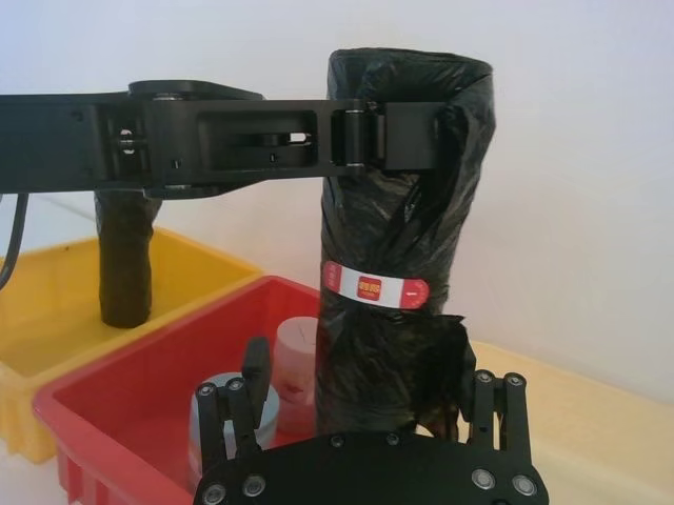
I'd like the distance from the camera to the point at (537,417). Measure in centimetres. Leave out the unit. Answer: 36.4
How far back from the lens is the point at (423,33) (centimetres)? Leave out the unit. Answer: 37.0
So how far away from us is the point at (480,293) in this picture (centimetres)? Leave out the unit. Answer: 41.8
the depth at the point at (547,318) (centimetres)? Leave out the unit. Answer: 39.4
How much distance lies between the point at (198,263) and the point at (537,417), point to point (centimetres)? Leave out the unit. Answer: 36.8
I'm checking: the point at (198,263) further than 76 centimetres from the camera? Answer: No.
